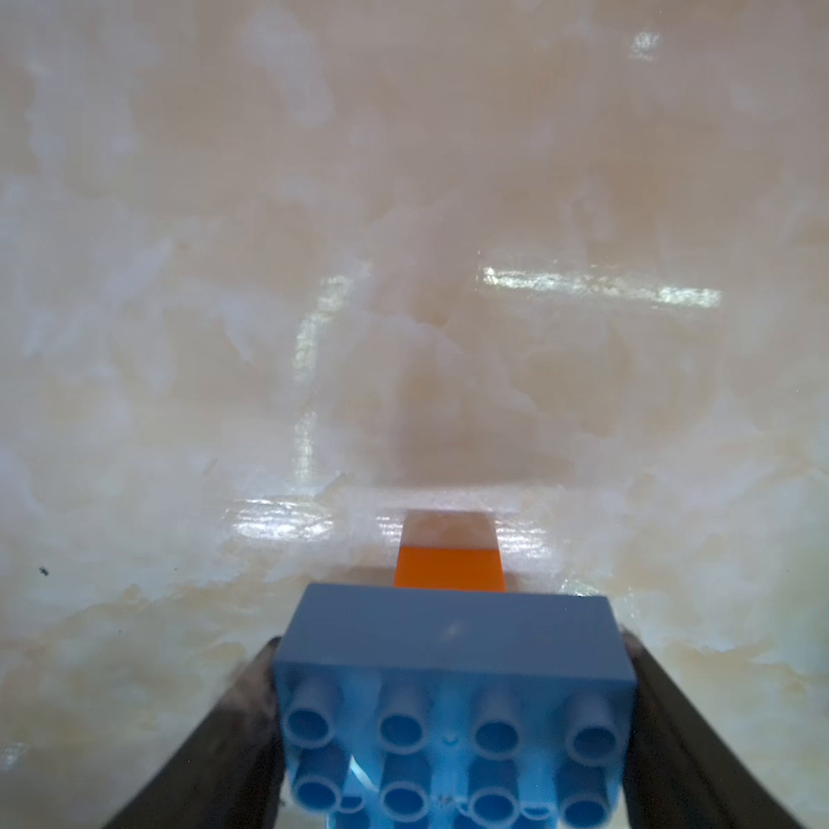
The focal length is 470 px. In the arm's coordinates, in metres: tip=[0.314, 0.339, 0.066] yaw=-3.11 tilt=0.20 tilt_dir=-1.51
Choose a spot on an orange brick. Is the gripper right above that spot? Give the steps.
Orange brick: at (431, 568)
Where the gripper would land: (442, 673)
Gap right in the picture: about -0.004 m
Gap up in the picture: about -0.006 m (measured in the arm's xy plane; from this camera angle, the point appears above the landing spot)
Picture right, in the arm's axes = (cos(yaw), sin(yaw)) = (cos(-3.11), sin(-3.11)) = (-1.000, -0.032)
Picture up, in the arm's axes = (-sin(yaw), cos(yaw)) = (0.032, -1.000)
Move = gap right * picture right + gap up * picture up = -0.004 * (-1.000, -0.032) + (-0.006) * (0.032, -1.000) = (0.004, 0.006) m
Goal = tip + move = (0.314, 0.339) + (0.004, 0.006) = (0.318, 0.345) m
Length of the move = sqrt(0.004^2 + 0.006^2) = 0.007 m
Lined up (within 0.02 m)? 0.007 < 0.02, so yes
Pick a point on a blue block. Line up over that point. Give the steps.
Blue block: at (454, 700)
Where the gripper would land: (442, 673)
Gap right in the picture: about 0.001 m
Gap up in the picture: about 0.012 m (measured in the arm's xy plane; from this camera angle, the point appears below the landing spot)
Picture right, in the arm's axes = (cos(yaw), sin(yaw)) = (cos(-3.11), sin(-3.11)) = (-1.000, -0.032)
Picture up, in the arm's axes = (-sin(yaw), cos(yaw)) = (0.032, -1.000)
Move = gap right * picture right + gap up * picture up = 0.001 * (-1.000, -0.032) + 0.012 * (0.032, -1.000) = (-0.001, -0.012) m
Goal = tip + move = (0.314, 0.339) + (-0.001, -0.012) = (0.313, 0.327) m
Length of the move = sqrt((-0.001)^2 + (-0.012)^2) = 0.012 m
Lined up before the move (within 0.02 m)? 0.012 < 0.02, so yes
